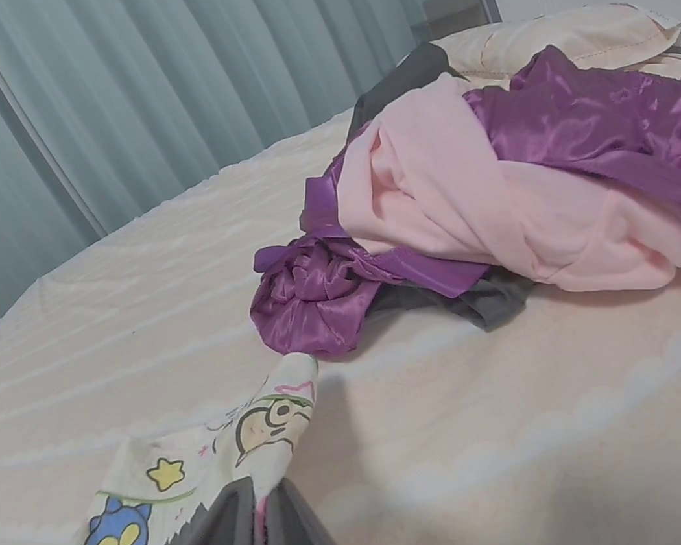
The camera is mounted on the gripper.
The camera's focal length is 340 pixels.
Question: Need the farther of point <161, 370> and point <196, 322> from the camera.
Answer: point <196, 322>

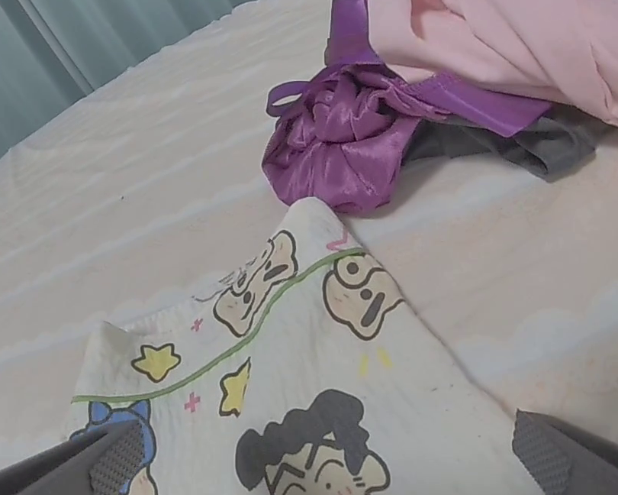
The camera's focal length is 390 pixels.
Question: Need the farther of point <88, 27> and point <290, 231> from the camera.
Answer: point <88, 27>

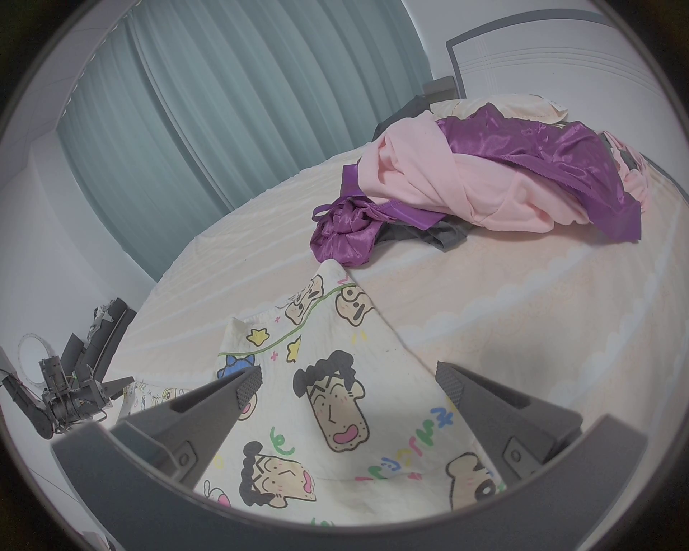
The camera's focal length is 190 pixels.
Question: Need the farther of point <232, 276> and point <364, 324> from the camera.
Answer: point <232, 276>

